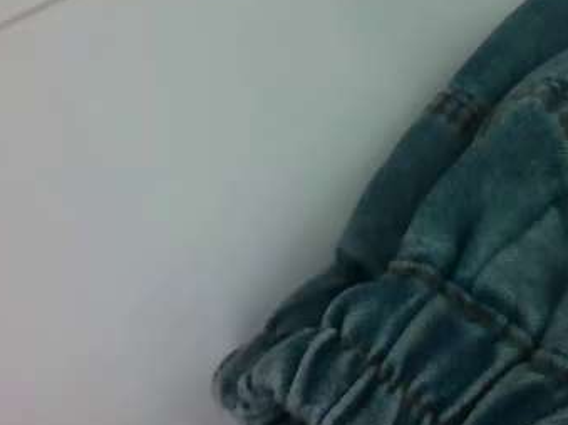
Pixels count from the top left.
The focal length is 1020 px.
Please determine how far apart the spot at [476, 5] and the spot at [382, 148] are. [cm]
5.7
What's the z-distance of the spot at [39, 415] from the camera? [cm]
24.3
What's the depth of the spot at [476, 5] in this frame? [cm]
29.2
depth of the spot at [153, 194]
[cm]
27.0
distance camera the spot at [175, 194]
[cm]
27.0
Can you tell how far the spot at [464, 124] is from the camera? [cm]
26.3
